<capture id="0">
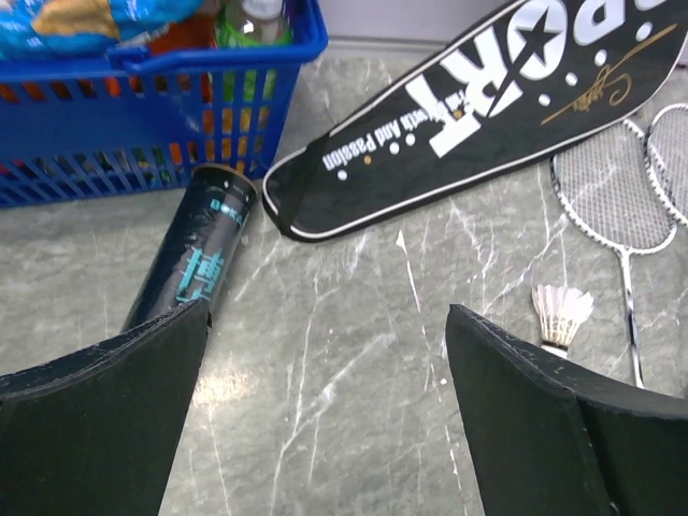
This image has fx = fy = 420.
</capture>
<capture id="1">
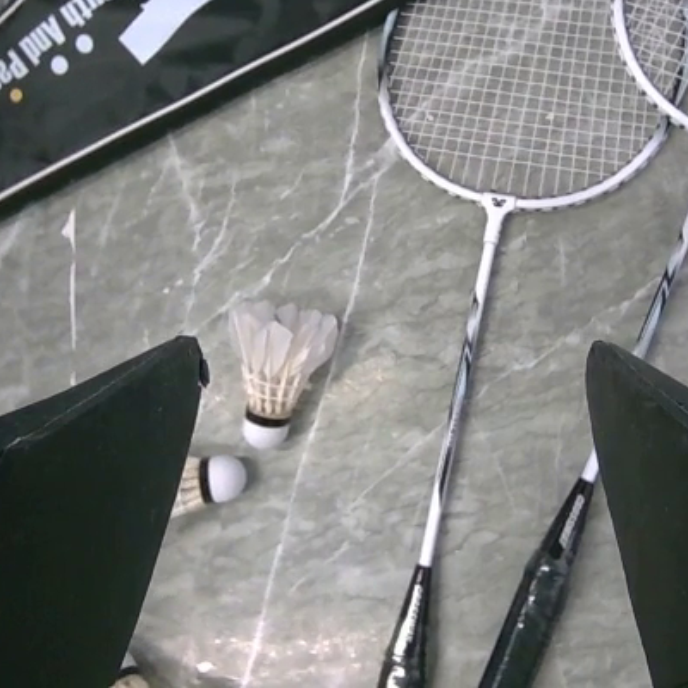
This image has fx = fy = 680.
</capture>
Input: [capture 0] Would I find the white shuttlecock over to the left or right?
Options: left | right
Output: right
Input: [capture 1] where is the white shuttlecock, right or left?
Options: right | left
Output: left
